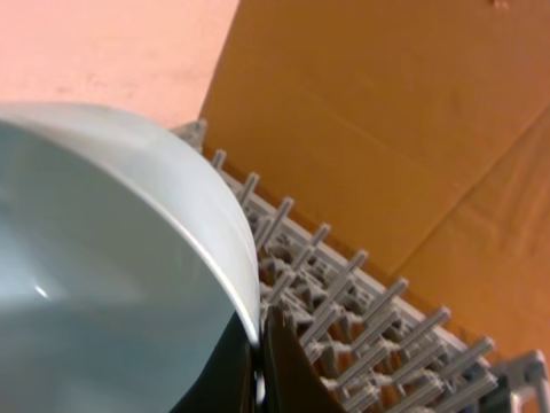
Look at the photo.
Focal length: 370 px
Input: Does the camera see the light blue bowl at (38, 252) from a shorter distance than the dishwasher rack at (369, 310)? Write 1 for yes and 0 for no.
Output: 1
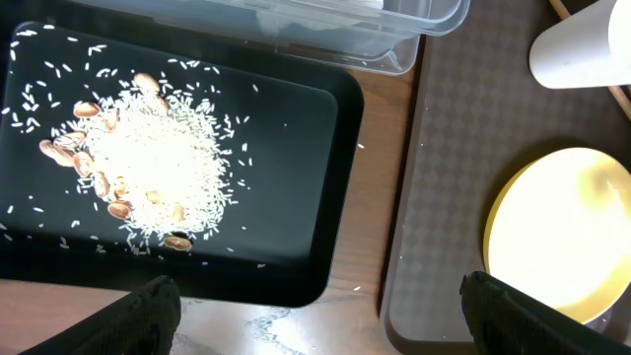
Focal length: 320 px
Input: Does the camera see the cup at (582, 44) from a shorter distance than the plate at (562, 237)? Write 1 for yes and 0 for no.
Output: 1
